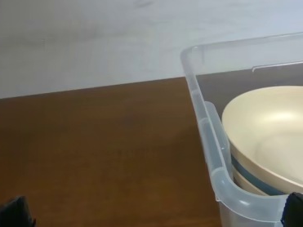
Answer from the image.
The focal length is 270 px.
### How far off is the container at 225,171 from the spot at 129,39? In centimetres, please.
47.8 cm.

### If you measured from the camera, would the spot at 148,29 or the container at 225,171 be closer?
The container at 225,171.

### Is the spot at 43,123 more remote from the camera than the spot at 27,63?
No.

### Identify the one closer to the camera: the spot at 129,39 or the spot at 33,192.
The spot at 33,192.

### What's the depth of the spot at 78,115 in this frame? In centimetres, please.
52.6 cm.

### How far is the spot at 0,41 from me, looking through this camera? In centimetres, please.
59.8 cm.

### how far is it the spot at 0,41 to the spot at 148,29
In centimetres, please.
33.3 cm.

